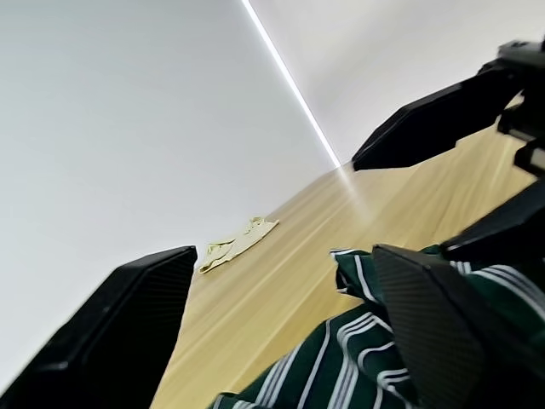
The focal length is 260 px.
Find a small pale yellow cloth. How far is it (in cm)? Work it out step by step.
Location: (224, 250)
Endpoints: (202, 262), (269, 221)
Size in pixels = √((269 − 202)² + (262 − 221)²) = 79 px
True size ≈ 21.5 cm
Distance = focal length × true size ÷ size in pixels = 260 × 21.5 ÷ 79 = 70.8 cm
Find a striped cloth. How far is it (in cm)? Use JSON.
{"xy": [347, 365], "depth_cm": 15.9}
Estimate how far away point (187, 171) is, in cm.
72.7
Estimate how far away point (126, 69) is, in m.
0.666
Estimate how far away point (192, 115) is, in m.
0.751
